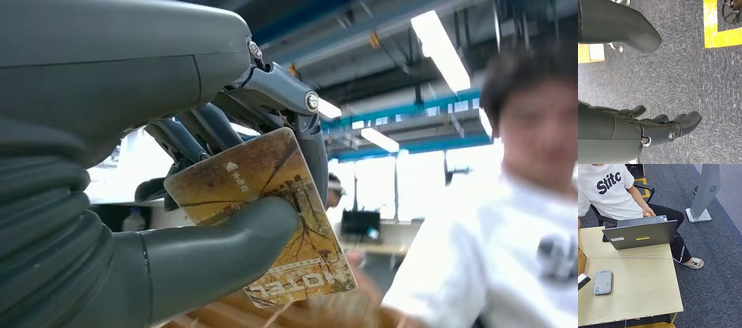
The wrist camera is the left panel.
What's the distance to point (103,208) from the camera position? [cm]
91.6

